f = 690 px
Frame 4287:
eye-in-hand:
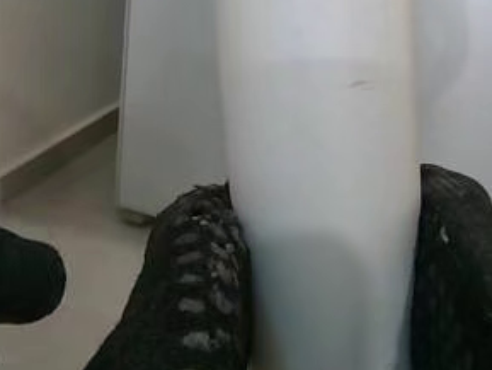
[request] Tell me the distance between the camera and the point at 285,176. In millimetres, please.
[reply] It's about 80 millimeters away.
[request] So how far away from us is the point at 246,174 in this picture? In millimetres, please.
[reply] 83 millimeters or so.
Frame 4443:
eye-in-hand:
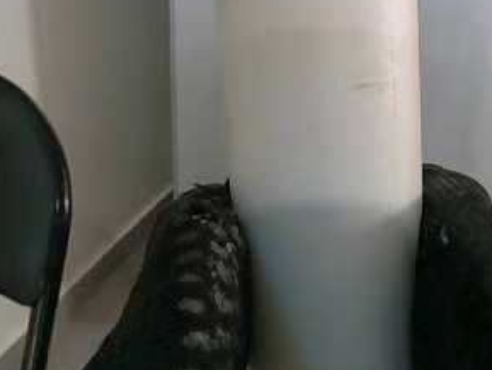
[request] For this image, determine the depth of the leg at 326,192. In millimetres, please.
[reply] 80 millimeters, roughly.
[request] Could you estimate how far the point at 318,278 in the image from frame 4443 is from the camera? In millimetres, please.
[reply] Looks like 82 millimeters.
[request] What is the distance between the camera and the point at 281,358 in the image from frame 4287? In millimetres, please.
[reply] Estimated at 85 millimeters.
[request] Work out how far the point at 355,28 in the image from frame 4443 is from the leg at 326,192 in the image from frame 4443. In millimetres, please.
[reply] I get 19 millimeters.
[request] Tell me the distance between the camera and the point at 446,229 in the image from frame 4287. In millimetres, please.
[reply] Maybe 78 millimeters.
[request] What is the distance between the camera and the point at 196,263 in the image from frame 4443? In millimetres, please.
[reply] Depth: 74 millimeters.
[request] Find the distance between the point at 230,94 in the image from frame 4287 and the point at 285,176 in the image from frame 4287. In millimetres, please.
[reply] They're about 12 millimeters apart.
